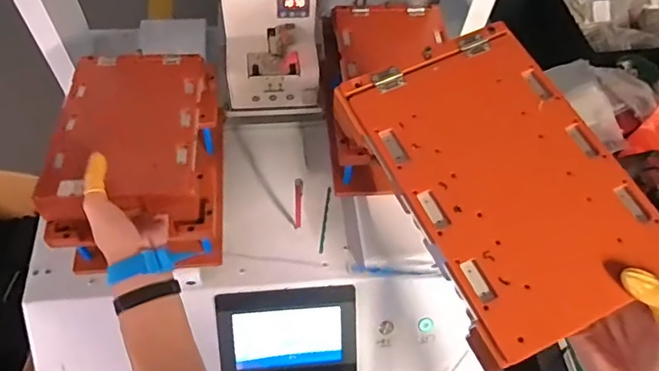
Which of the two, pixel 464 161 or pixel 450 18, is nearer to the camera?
pixel 464 161

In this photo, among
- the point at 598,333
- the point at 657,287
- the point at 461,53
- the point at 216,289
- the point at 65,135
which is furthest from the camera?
the point at 216,289

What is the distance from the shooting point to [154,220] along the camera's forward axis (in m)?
0.557

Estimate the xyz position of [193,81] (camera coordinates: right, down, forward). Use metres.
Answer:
(-0.179, -0.136, 0.650)

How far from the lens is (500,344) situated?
0.328m

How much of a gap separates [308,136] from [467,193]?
1.580ft

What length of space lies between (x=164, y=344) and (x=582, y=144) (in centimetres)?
40.5

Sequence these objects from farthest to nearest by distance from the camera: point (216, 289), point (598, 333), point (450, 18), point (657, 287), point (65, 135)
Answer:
1. point (450, 18)
2. point (216, 289)
3. point (65, 135)
4. point (598, 333)
5. point (657, 287)

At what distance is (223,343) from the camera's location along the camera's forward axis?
682 millimetres

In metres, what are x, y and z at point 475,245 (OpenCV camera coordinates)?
(0.105, 0.043, 0.357)

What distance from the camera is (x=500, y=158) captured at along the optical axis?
0.391 m

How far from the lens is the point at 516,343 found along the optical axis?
327mm

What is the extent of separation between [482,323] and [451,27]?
65.4 centimetres

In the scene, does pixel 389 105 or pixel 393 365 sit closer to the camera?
pixel 389 105

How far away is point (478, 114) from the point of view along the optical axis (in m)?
0.407

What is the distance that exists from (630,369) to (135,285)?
0.425 m

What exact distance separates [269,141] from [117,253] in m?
0.384

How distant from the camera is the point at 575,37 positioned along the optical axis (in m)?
1.173

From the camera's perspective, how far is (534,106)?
40.9 centimetres

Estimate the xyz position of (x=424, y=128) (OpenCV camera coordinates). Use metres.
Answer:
(0.076, -0.045, 0.401)

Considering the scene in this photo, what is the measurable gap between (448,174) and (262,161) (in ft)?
1.530

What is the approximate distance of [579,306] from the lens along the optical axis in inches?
13.37

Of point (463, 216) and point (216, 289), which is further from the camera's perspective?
point (216, 289)
